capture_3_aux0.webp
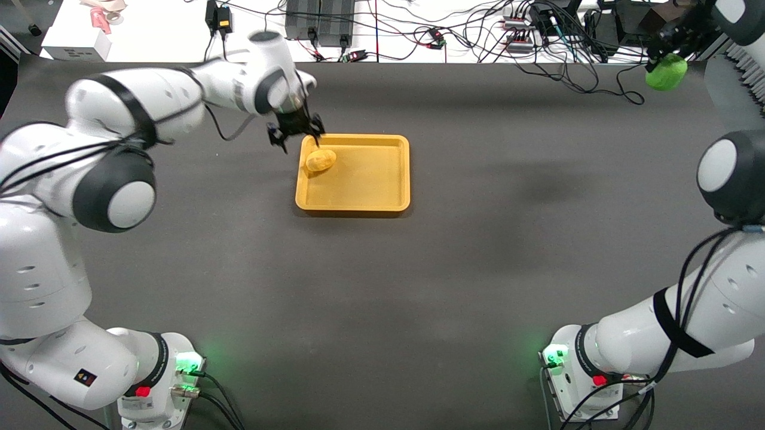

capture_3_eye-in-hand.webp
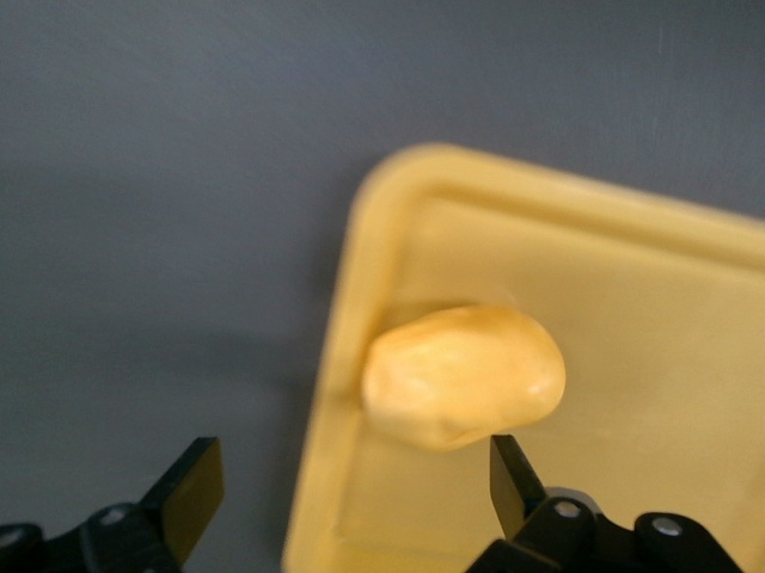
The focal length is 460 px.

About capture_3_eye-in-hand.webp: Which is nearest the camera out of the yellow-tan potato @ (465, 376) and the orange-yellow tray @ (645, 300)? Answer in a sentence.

In the comparison between the yellow-tan potato @ (465, 376) and the orange-yellow tray @ (645, 300), the closer to the camera is the yellow-tan potato.

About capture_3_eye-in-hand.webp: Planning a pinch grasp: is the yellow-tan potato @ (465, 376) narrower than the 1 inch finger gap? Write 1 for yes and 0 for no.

0

